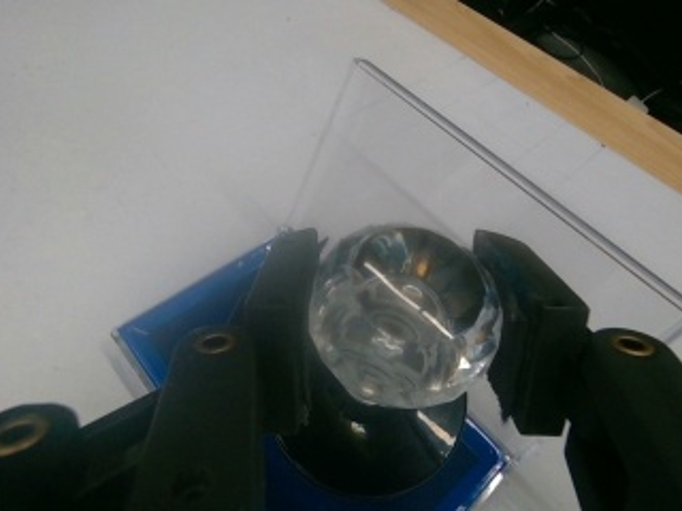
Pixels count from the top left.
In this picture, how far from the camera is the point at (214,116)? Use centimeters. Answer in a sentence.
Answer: It's about 28.0 cm away.
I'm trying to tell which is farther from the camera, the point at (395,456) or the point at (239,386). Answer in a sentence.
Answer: The point at (395,456) is the more distant one.
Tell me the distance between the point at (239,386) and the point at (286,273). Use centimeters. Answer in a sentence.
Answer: It's about 2.8 cm.
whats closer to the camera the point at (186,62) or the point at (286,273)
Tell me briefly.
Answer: The point at (286,273).
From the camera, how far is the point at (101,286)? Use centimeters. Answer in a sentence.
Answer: That's 20.9 cm.
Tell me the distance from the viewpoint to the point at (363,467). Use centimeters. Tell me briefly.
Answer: Somewhere near 9.7 cm.
